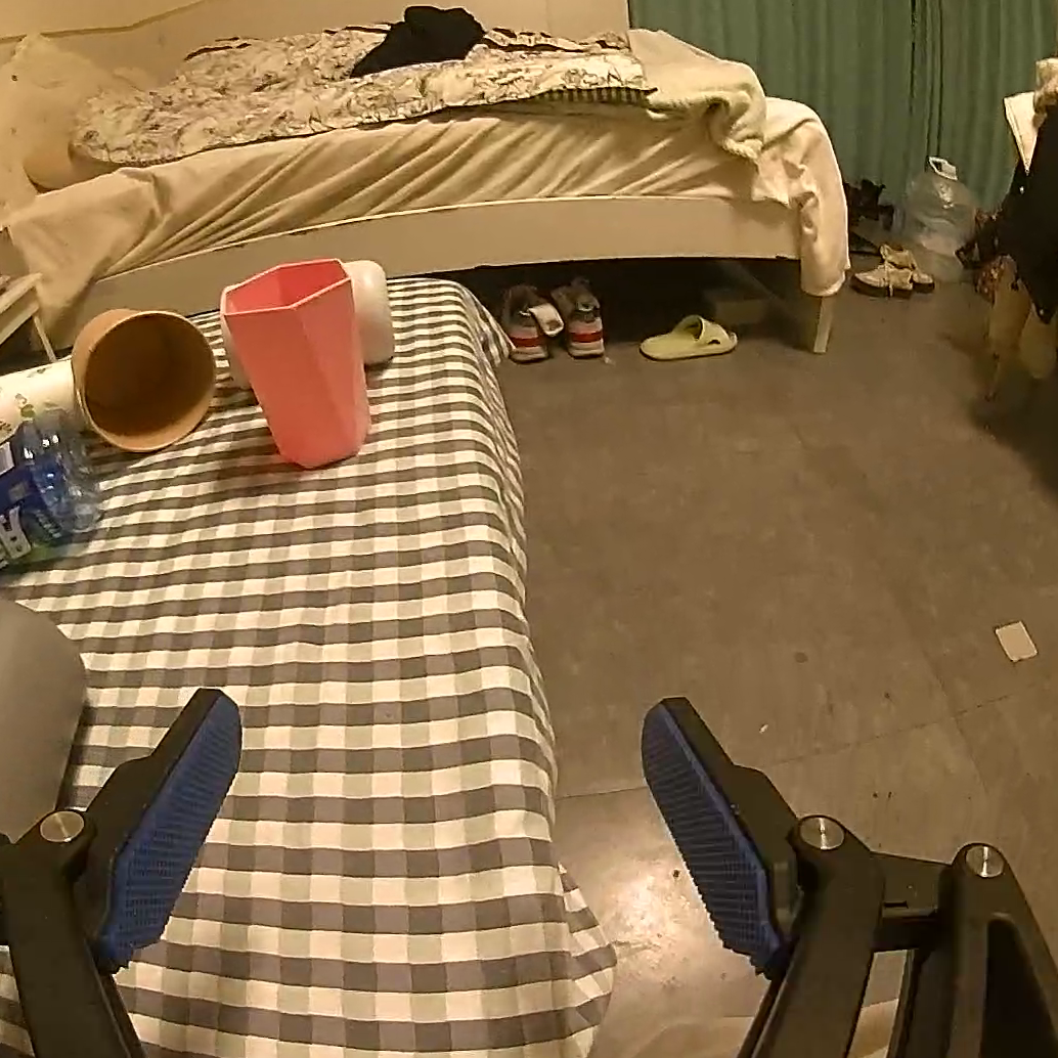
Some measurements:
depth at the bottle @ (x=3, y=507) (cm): 26.6
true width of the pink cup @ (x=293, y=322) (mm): 58
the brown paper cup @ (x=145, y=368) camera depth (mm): 400
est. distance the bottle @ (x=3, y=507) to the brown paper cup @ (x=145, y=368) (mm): 169
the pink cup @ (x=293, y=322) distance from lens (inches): 10.5
